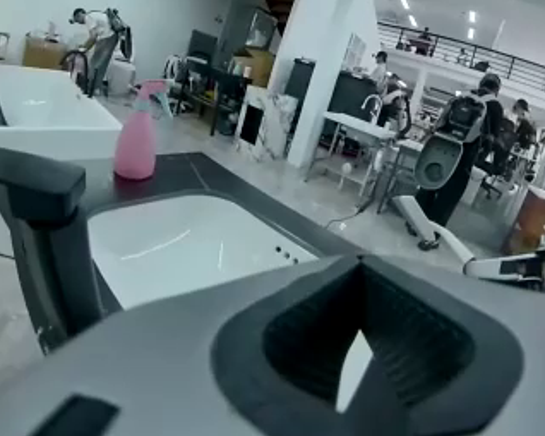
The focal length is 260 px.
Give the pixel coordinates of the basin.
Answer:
(194,242)

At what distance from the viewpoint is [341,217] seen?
2.182 meters

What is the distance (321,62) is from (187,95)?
206.9cm

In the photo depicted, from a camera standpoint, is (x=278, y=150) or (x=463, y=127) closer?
(x=463, y=127)

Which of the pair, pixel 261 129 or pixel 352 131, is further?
pixel 261 129

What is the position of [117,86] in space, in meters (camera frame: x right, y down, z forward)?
(-2.450, -1.751, 3.530)

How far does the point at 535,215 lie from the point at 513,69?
15.003ft

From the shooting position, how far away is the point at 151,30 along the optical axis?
3.608 m

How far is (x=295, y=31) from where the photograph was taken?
2793 millimetres

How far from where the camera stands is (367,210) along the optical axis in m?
2.372

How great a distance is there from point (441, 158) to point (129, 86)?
433.7 cm

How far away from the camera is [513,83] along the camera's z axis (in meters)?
3.390

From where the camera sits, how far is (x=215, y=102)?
3136 mm

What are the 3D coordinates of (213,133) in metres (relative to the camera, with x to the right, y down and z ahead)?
(-0.759, -1.000, 3.163)

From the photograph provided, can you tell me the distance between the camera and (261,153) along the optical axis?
2807mm

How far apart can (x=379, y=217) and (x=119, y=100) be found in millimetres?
3687

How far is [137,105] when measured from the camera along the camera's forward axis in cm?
44.3

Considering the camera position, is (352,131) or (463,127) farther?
(352,131)
